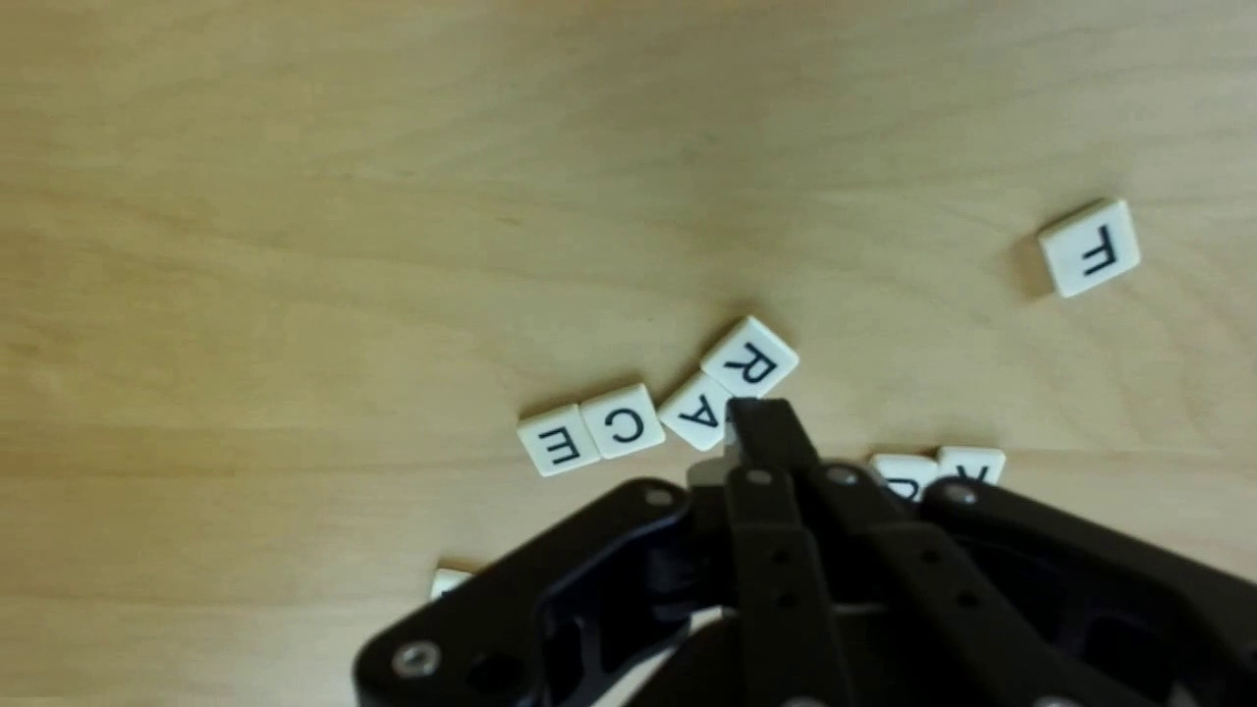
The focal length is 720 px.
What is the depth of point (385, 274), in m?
0.175
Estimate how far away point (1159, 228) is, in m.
0.173
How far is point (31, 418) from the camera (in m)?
0.194
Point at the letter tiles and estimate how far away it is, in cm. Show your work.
Pixel: (622, 423)
Edge pixels: (591, 434), (655, 410)
Size in the image = sqrt((655 - 591)^2 + (434 - 410)^2) = 68 px
Actual size ≈ 1.9 cm
Distance = focal length * actual size / size in the image = 720 * 1.9 / 68 = 20.1 cm
